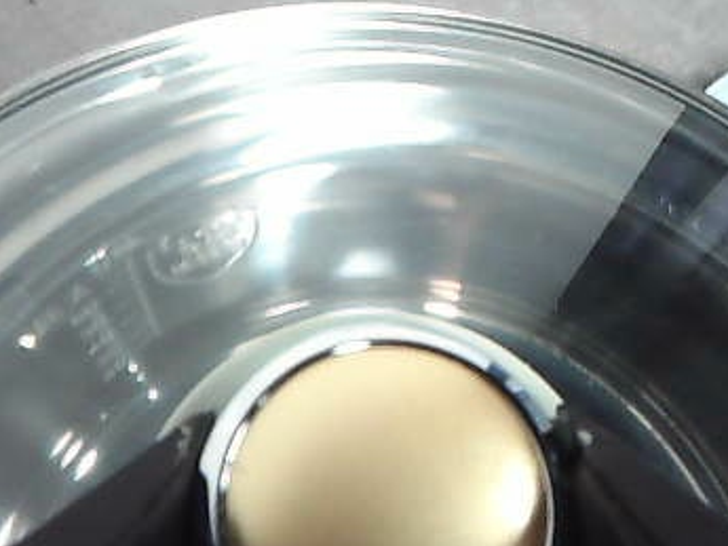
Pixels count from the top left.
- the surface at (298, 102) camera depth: 20.6 cm
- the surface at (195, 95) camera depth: 20.2 cm
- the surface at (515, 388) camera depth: 11.4 cm
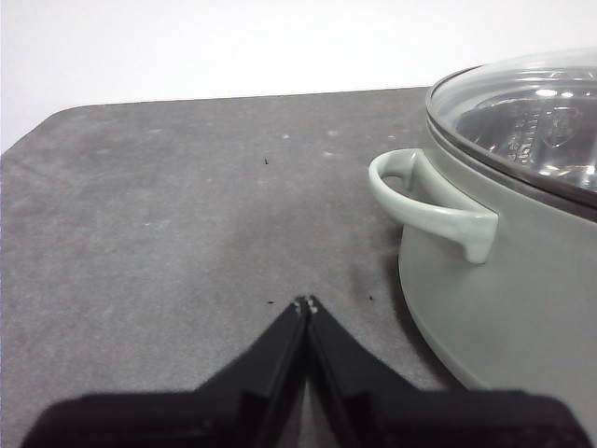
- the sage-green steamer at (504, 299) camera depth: 18.2 cm
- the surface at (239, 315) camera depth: 30.2 cm
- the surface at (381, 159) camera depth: 21.8 cm
